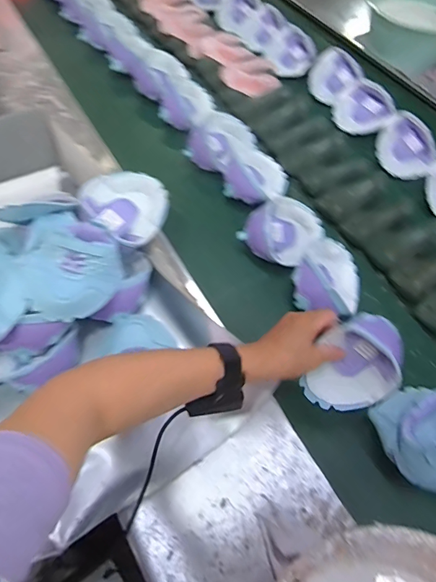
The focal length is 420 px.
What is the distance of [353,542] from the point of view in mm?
453

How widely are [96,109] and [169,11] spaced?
40.6 centimetres

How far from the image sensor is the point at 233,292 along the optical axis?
30.51 inches

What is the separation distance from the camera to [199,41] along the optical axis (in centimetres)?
113.2

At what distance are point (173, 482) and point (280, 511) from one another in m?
0.145

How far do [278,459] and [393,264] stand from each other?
418 mm

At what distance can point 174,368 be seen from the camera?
0.423 m

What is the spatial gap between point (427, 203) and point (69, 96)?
2.916 feet

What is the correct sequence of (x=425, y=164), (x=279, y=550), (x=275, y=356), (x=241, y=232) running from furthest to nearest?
(x=425, y=164), (x=241, y=232), (x=279, y=550), (x=275, y=356)

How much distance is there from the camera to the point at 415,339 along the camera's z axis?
711 millimetres

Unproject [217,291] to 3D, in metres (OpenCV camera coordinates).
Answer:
(0.000, -0.001, 0.782)

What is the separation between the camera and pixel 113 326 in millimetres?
659

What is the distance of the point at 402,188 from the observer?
88.0 centimetres

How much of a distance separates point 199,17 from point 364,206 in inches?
31.08

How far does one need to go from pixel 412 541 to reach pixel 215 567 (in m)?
0.237

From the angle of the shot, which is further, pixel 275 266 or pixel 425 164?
pixel 425 164

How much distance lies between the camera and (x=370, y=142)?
974mm

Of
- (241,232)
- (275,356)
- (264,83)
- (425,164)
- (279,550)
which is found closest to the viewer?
(275,356)

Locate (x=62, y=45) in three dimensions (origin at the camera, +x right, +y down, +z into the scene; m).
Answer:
(-0.441, -0.697, 1.153)

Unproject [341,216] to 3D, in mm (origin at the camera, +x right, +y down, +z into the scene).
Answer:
(249, -151, 837)

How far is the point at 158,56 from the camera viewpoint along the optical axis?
1066 mm

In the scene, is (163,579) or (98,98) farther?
(98,98)

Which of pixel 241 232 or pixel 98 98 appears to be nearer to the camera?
pixel 241 232
